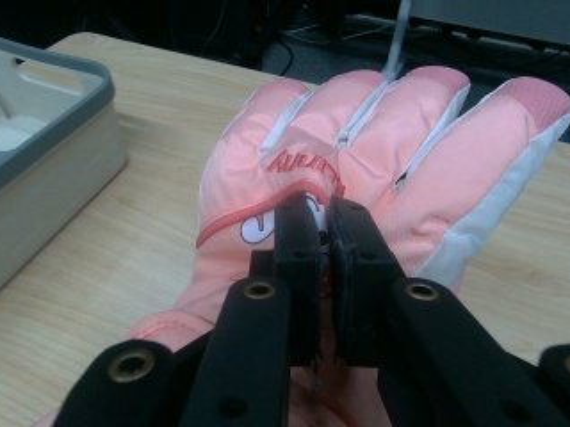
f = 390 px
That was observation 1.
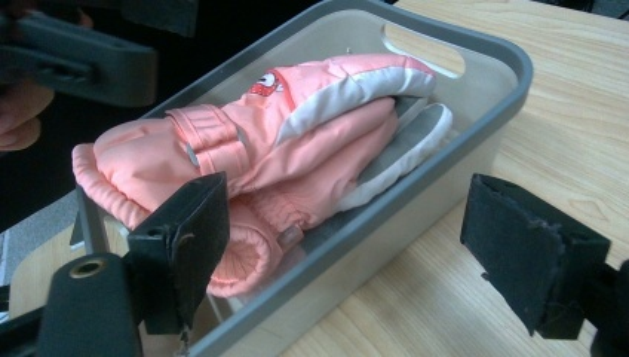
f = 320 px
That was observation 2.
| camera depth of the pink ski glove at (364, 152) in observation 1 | 131 millimeters. |
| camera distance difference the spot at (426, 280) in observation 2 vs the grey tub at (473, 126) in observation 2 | 49 millimeters. |
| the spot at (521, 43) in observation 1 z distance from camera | 1777 millimeters. |
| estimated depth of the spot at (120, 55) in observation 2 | 111 millimeters. |
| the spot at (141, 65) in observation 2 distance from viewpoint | 116 millimeters. |
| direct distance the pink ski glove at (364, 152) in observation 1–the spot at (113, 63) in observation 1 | 478 millimeters. |
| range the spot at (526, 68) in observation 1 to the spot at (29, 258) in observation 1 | 1978 millimeters. |
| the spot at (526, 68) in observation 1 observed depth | 1681 millimeters. |
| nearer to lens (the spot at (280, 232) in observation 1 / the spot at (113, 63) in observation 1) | The spot at (280, 232) in observation 1. |
